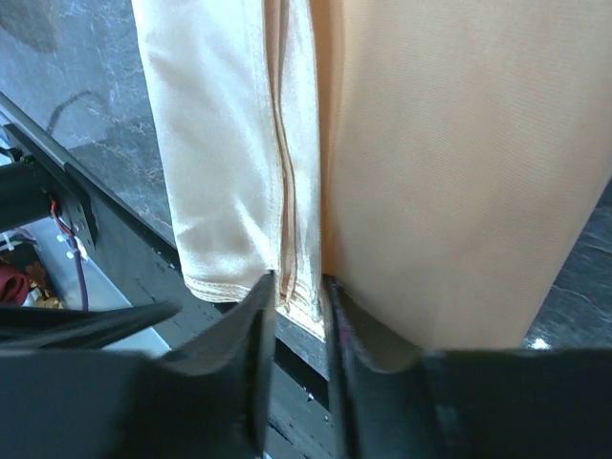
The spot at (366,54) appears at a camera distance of 0.098 meters.
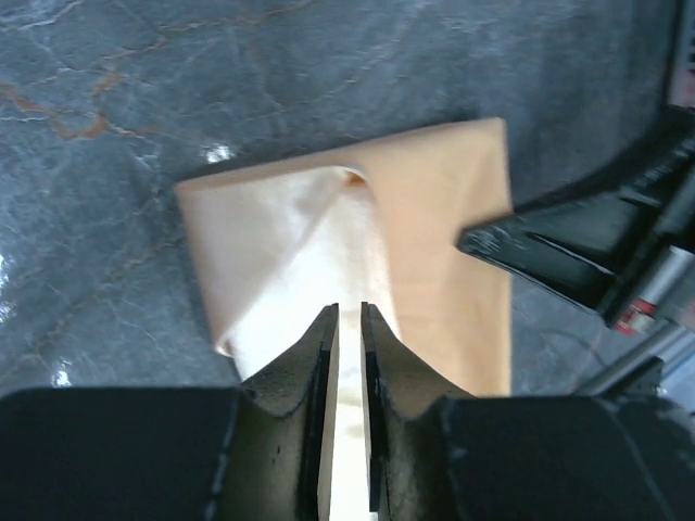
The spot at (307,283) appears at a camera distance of 0.190 meters.
